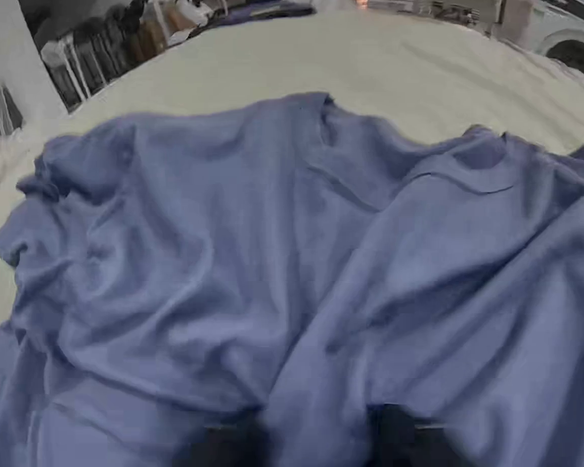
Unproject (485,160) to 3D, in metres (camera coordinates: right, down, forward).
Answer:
(0.153, -0.065, 0.195)

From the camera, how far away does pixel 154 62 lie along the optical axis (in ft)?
1.63

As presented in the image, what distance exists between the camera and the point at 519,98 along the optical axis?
25.4 cm

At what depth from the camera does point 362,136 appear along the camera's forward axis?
214mm

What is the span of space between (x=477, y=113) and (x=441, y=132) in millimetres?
67

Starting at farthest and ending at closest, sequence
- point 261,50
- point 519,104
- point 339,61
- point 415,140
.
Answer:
point 261,50 → point 339,61 → point 519,104 → point 415,140

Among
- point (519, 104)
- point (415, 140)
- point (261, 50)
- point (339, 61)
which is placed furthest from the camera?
point (261, 50)

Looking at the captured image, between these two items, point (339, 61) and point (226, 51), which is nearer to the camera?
point (339, 61)

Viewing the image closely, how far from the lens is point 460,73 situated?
29.6cm

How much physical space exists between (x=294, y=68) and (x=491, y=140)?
23.3cm

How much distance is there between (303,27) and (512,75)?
1.301 feet

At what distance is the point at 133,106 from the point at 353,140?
0.30 metres

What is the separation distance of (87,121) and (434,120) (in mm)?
456

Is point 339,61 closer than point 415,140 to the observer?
No

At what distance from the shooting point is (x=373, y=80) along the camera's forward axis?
275 millimetres

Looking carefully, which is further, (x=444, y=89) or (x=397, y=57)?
(x=397, y=57)

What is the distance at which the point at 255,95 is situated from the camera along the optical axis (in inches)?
10.82

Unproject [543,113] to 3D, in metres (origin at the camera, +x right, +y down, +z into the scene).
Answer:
(0.281, -0.156, 0.232)

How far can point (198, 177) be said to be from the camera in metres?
0.21

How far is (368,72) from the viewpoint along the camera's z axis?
292 millimetres

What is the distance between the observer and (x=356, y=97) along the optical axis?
9.77 inches

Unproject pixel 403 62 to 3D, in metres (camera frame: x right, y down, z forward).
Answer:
(0.134, -0.225, 0.314)

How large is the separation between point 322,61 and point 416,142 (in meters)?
0.20
